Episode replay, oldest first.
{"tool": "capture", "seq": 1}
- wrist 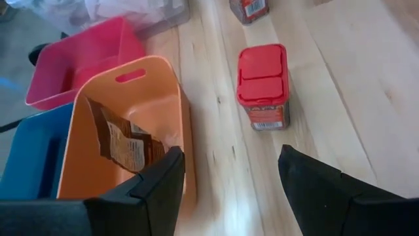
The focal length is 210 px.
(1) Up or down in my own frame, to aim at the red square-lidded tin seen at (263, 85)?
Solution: up
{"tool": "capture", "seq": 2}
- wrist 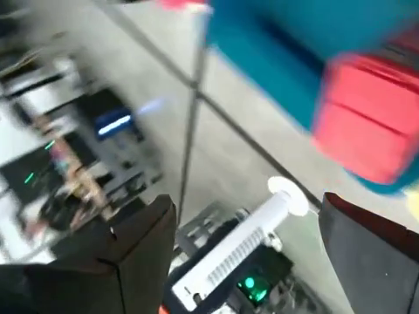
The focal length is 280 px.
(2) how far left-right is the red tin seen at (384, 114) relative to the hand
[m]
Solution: right 0.070
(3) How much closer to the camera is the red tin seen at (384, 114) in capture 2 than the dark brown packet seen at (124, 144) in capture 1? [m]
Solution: 0.078
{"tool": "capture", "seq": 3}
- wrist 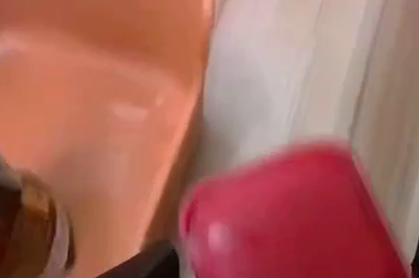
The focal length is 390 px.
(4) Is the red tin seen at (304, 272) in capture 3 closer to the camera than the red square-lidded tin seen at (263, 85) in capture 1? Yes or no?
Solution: yes
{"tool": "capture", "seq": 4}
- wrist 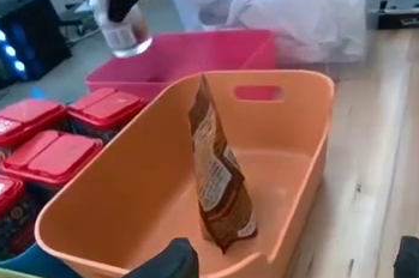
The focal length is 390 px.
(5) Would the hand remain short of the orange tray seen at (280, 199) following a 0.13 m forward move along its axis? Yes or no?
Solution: yes
